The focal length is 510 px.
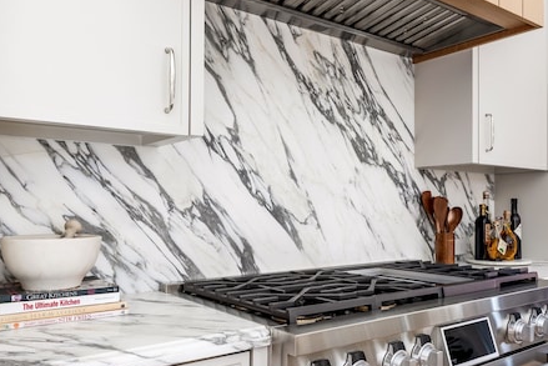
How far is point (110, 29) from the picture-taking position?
121cm

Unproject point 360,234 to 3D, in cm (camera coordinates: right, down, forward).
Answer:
(35, 21, 207)

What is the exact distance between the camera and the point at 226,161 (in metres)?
1.74

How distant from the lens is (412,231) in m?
2.27

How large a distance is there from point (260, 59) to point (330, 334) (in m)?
1.10

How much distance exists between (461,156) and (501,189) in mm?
684

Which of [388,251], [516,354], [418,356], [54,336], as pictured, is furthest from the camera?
[388,251]

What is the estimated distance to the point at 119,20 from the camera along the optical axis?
4.01 feet

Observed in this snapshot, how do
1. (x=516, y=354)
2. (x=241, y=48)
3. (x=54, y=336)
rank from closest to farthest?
(x=54, y=336) → (x=516, y=354) → (x=241, y=48)

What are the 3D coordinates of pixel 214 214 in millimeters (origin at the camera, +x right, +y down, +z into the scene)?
(-193, 103, 1698)

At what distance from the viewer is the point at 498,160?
2.15 metres

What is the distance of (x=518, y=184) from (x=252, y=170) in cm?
151

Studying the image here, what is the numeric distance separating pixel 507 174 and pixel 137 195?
6.28 ft

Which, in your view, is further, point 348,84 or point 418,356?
point 348,84

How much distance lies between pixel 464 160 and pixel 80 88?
5.04 feet

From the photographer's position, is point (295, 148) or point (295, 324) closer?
point (295, 324)

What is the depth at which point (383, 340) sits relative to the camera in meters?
1.16

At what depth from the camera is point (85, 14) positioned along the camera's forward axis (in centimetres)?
119

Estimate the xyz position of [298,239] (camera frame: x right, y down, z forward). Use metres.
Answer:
(0.09, 0.21, 1.88)

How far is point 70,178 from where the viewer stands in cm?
146

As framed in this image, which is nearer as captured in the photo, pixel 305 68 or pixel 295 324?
pixel 295 324

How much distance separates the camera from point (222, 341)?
99cm

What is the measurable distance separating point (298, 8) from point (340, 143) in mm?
535
